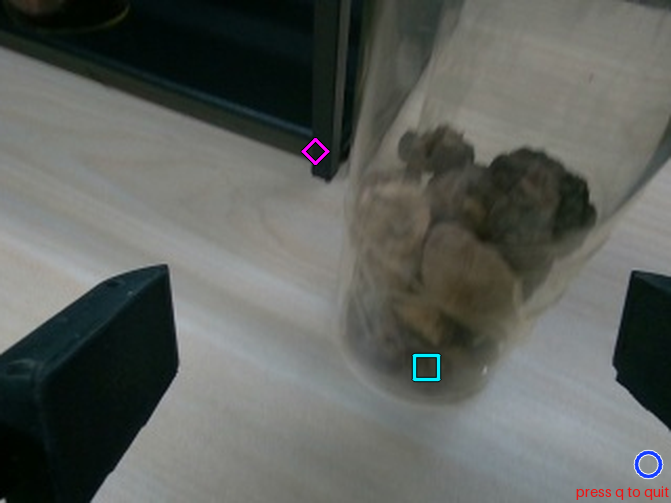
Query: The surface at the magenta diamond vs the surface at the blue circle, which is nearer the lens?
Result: surface at the blue circle
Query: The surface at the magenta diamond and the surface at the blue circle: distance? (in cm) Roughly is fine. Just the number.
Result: 17
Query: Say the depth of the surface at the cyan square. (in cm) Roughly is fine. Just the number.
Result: 14
